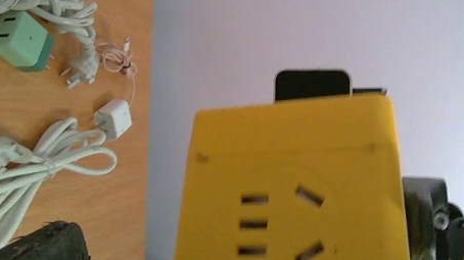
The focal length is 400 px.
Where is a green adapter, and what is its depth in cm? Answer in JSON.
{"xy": [19, 39], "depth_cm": 34.7}
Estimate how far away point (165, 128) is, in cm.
71.2
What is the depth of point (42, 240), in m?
0.08
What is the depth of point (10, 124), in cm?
36.9
